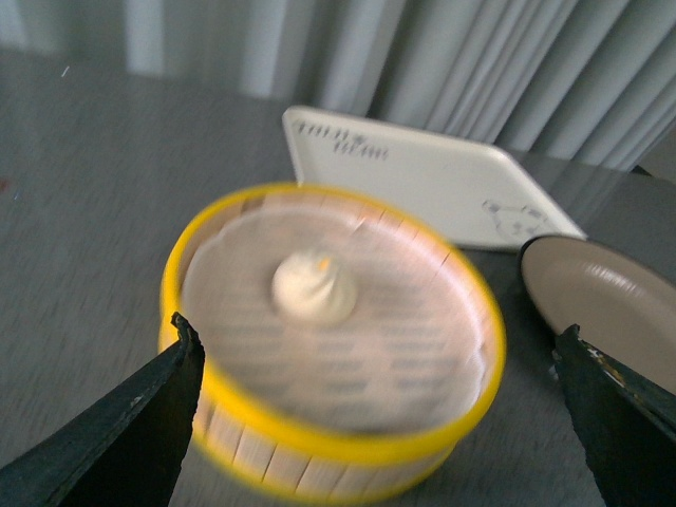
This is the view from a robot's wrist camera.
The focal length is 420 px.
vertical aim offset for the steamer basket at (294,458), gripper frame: 11.0 cm down.
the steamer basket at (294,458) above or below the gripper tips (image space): Below.
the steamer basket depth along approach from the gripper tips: 4.6 cm.
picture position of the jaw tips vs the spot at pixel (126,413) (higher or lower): Higher.
